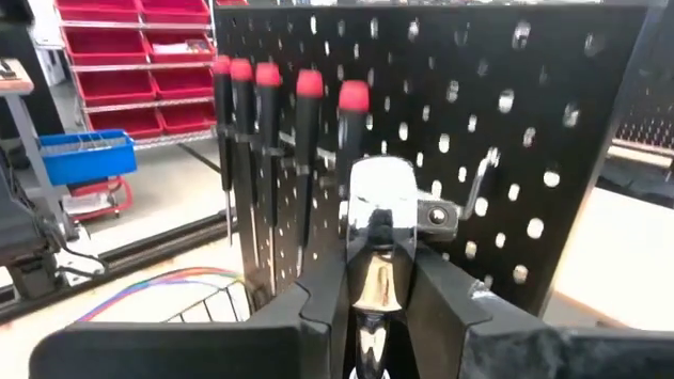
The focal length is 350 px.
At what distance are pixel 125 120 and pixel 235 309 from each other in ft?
10.45

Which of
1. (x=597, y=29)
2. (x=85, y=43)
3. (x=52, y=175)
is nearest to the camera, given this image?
(x=597, y=29)

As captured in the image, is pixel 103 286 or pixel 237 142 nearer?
pixel 237 142

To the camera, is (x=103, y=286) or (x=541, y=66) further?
(x=103, y=286)

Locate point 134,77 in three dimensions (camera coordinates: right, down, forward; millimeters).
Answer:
(-1797, -992, 3045)

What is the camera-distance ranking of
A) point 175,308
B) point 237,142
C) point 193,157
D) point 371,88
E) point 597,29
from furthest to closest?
point 193,157, point 175,308, point 237,142, point 371,88, point 597,29

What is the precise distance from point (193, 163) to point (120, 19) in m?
1.33

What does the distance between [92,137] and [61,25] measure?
100.8cm

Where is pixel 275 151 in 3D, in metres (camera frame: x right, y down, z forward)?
(-0.040, -0.025, 0.225)

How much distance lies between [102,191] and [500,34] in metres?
2.80

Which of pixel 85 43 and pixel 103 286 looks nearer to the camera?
pixel 103 286

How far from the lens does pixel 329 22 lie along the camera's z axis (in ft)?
0.67

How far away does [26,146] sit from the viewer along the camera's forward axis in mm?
1872

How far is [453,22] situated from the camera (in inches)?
5.90

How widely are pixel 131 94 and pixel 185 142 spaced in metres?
0.71

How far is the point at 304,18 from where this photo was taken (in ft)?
0.71

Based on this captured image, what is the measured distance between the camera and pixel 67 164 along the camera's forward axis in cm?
211.5

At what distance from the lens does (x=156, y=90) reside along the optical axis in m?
3.16

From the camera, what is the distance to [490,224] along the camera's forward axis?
16.4cm

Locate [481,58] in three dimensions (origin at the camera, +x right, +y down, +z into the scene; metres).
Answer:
(0.061, -0.056, 0.146)

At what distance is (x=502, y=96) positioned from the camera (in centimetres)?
14.3

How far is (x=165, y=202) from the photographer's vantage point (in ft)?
8.48

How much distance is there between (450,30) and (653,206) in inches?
55.15
